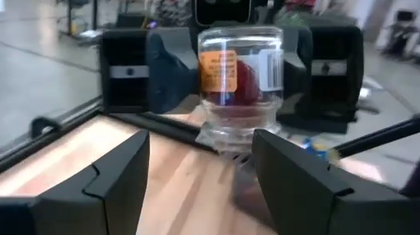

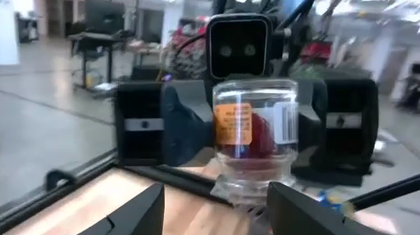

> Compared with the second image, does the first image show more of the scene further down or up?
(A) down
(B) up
A
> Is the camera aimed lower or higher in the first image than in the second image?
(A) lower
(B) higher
A
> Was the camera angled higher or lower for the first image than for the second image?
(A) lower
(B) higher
A
